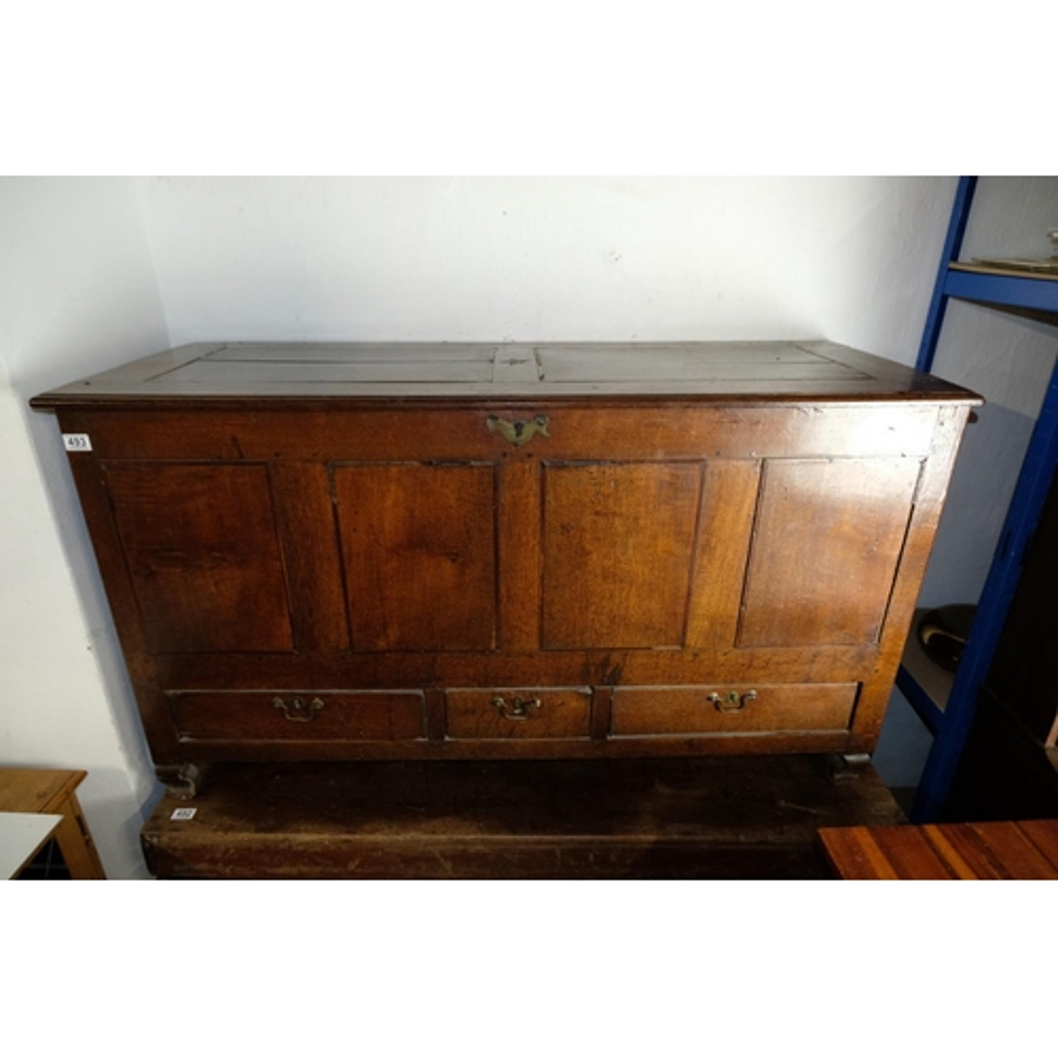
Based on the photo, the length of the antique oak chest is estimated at 1.3 m.
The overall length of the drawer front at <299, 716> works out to 0.4 m.
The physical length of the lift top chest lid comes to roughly 1.5 m.
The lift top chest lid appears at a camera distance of 1.3 m.
